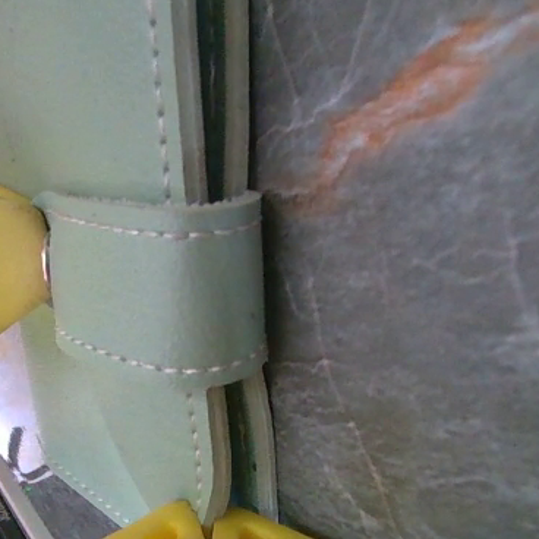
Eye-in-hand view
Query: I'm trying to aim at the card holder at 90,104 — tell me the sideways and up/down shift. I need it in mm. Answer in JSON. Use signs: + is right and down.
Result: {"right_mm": -17, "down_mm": -65}
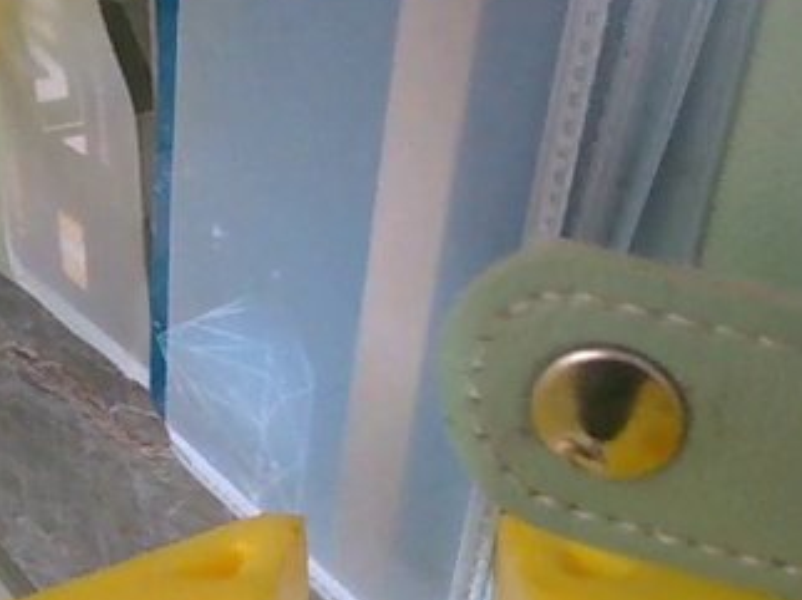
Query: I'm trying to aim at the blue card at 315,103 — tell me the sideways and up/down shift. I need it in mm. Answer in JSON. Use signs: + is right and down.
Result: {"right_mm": -9, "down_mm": -38}
